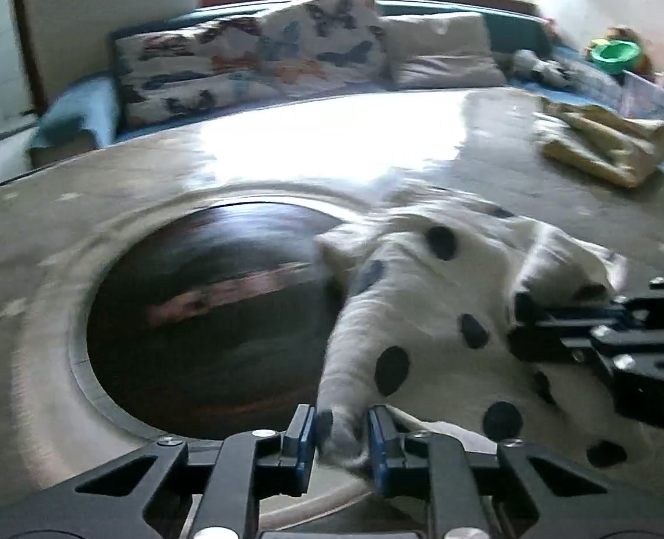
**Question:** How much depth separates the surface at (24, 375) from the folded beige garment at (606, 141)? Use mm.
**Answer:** 216

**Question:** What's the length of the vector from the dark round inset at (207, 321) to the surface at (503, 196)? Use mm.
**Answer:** 293

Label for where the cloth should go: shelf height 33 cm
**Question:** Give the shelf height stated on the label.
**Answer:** 33 cm

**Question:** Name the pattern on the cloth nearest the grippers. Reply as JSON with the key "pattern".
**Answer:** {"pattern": "dark polka dots"}

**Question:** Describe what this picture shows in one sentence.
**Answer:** Robot grippers are at a shiny table with a dark round inset, holding a pale spotted cloth, with a blue sofa and cushions in the background.

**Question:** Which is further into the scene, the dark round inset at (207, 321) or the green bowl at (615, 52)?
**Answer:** green bowl

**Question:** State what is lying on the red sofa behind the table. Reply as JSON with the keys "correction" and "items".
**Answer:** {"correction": "the sofa is blue, not red", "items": ["cushions", "a soft toy"]}

